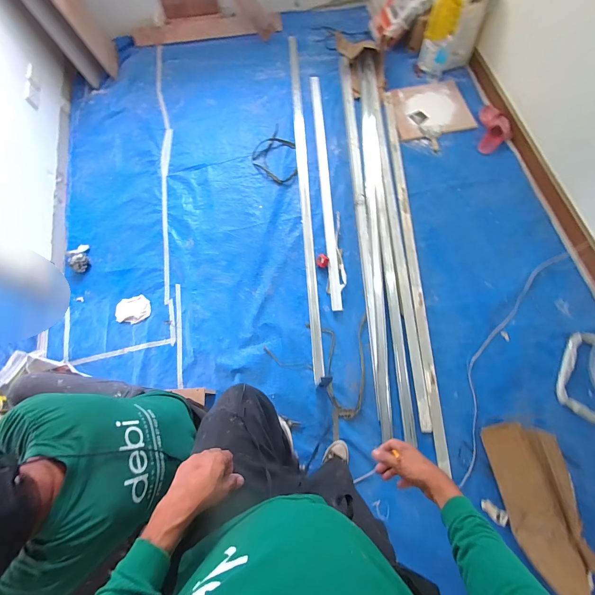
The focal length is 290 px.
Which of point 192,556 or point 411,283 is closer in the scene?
point 192,556

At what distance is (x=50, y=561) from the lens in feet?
1.798

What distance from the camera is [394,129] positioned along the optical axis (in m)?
1.815

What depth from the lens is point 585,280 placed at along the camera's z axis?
150.5 cm

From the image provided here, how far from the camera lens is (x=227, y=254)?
1.575 m

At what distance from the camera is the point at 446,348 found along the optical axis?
1.416m

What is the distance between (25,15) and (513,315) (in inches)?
113.53

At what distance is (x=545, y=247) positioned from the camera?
5.091 feet

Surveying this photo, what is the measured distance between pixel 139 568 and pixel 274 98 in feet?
7.262

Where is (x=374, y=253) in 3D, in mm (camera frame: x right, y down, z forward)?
(409, -235, 1578)

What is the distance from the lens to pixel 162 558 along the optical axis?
0.384 metres

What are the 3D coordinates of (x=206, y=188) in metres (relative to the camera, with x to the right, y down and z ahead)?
(-0.528, -0.633, 1.708)

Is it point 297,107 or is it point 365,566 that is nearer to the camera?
point 365,566

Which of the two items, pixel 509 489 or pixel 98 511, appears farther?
pixel 509 489

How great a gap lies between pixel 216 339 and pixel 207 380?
19.4cm

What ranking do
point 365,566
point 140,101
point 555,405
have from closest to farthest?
point 365,566
point 555,405
point 140,101

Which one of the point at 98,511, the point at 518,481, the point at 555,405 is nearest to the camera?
the point at 98,511

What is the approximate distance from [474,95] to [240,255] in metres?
1.844

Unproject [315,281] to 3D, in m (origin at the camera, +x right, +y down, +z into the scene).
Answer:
(0.093, -0.085, 1.538)

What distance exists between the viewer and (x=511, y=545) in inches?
44.76

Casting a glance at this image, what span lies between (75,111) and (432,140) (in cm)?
220.7

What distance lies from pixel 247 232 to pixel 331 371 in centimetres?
86.7

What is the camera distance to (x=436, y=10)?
1.778 metres
